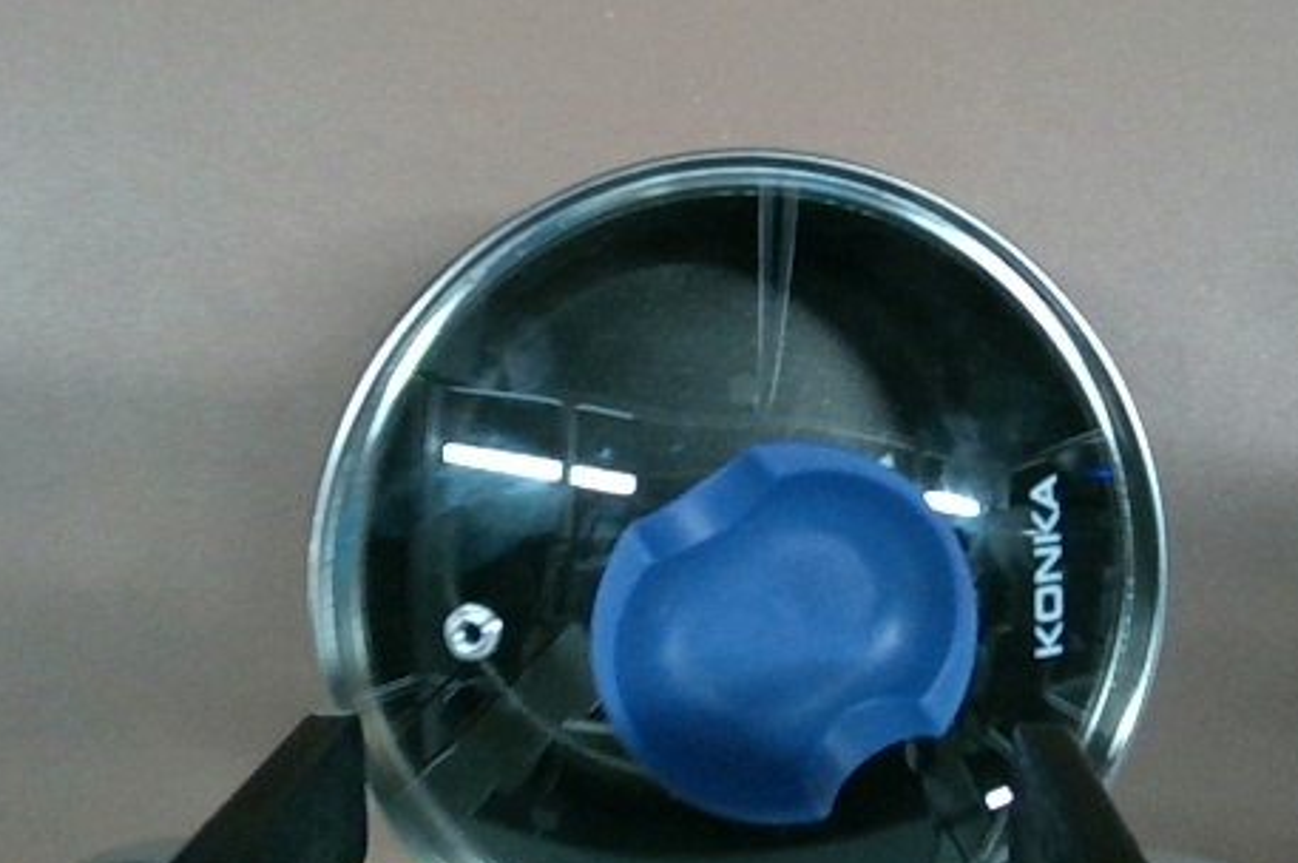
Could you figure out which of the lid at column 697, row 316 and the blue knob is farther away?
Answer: The farther one is the lid.
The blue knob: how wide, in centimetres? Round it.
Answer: Close to 6 cm.
